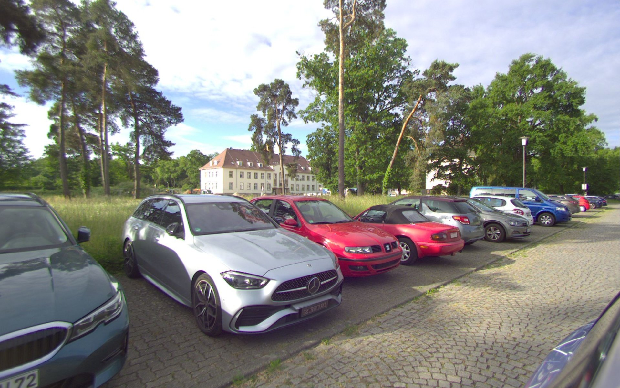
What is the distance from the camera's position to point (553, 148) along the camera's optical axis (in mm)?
54037

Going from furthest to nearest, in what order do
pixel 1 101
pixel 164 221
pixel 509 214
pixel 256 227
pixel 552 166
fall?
pixel 552 166
pixel 1 101
pixel 509 214
pixel 164 221
pixel 256 227

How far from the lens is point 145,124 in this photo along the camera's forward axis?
46.6 meters

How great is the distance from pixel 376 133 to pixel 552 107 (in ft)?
95.0

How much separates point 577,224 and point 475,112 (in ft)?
144

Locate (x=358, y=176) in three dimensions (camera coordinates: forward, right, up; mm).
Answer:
(48658, 8054, 1981)

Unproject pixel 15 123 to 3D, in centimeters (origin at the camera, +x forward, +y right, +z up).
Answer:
(4028, -3643, 810)

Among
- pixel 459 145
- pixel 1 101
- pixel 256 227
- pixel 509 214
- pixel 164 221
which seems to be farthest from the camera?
pixel 459 145

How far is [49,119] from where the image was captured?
41.9 meters

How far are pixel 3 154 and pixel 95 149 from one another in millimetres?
49322

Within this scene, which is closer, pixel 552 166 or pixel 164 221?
pixel 164 221

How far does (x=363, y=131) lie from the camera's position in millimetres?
50957

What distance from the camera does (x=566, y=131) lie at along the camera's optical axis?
5432cm

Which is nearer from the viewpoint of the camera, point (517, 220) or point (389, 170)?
point (517, 220)

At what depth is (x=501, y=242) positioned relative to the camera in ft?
33.7

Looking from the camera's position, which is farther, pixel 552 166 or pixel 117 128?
pixel 552 166

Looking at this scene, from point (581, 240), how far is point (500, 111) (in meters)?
59.2

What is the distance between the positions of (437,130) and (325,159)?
106 feet

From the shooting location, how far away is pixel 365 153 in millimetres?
50478

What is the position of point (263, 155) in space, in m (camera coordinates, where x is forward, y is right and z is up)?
(58.43, -7.63, 6.14)

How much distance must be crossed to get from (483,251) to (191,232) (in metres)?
7.87

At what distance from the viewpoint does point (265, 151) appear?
59.1 m

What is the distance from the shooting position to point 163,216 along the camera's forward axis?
4.93 m
